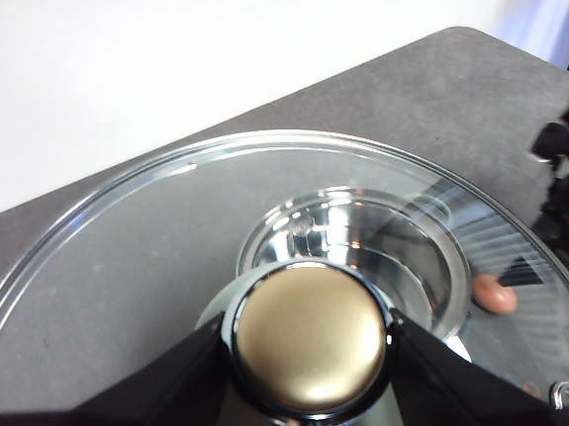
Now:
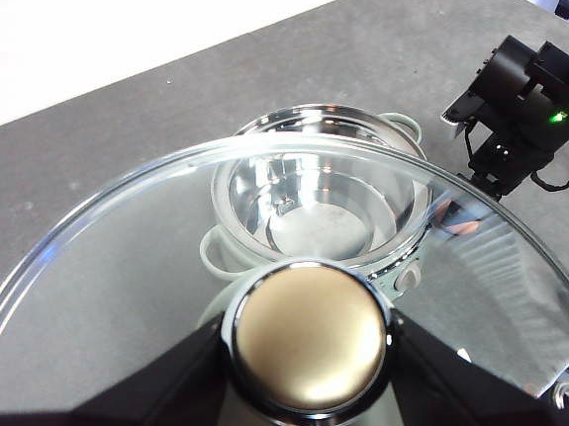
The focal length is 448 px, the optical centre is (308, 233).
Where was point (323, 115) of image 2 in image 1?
[351, 197]
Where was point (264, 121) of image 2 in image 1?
[288, 205]
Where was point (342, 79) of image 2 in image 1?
hidden
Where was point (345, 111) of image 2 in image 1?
[374, 193]
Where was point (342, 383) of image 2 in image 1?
moved
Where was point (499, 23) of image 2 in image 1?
[519, 85]
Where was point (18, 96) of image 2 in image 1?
[44, 177]
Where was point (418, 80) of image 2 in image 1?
[441, 147]
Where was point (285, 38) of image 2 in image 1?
[305, 107]
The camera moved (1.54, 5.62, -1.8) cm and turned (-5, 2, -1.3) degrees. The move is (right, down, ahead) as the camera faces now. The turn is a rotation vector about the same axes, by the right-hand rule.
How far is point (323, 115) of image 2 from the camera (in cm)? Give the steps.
In image 1: (351, 197)
Lens distortion: small
Corrected for the turn = (351, 197) rotated by (5, -2, 1.3) degrees = (337, 158)
Parallax in y = 158 - 115 = 43 px
Pixels from centre = 158 - 233 = -75 px
Depth = (focal length * move down - pixels from centre * move ahead) / parallax = (448 * 5.62 - (-75) * (-1.8)) / 43 = (2517.76 - 135) / 43 = 2382.76 / 43 = 55.4 cm
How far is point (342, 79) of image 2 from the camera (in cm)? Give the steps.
In image 1: hidden, so can't triangulate
Depth ≈ 79.4 cm
